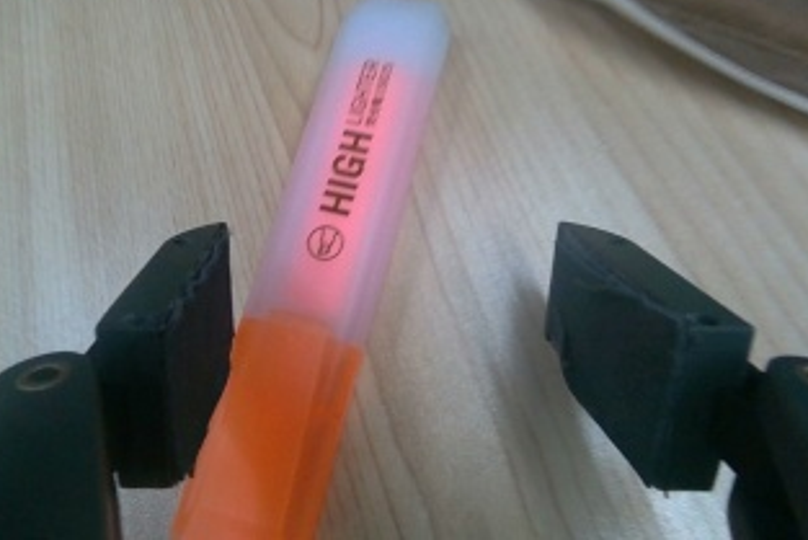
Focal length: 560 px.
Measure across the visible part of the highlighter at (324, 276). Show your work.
Actual size: about 2.3 cm
Edge pixels: (263, 257), (377, 292)
Size in pixels = sqrt((377 - 263)^2 + (292 - 257)^2) = 119 px
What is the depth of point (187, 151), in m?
0.136
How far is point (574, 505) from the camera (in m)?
0.098
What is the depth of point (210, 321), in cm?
7.8
